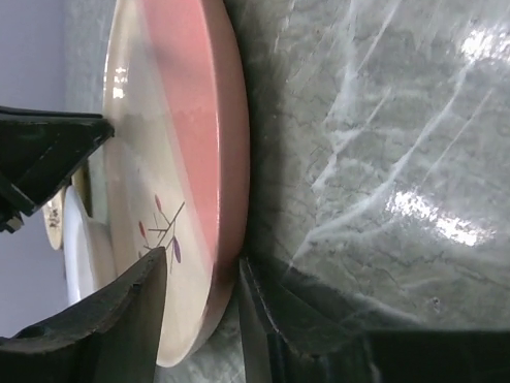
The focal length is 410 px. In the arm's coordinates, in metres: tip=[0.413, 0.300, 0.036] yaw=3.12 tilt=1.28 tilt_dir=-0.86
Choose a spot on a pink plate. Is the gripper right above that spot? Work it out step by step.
Pink plate: at (178, 155)
Going straight down, the gripper lands at: (240, 253)
Gap right in the picture ≈ -0.061 m
Gap up in the picture ≈ 0.040 m
Picture right, in the arm's axes = (cos(yaw), sin(yaw)) = (cos(3.12), sin(3.12)) = (-1.000, 0.022)
Picture up, in the arm's axes = (-sin(yaw), cos(yaw)) = (-0.022, -1.000)
Move = gap right × picture right + gap up × picture up = -0.061 × (-1.000, 0.022) + 0.040 × (-0.022, -1.000) = (0.060, -0.041) m
Goal = tip + move = (0.413, 0.300) + (0.060, -0.041) = (0.473, 0.259) m
Distance to move = √(0.060² + (-0.041)²) = 0.073 m
Lined up (within 0.02 m)? 0.073 ≥ 0.02, so no
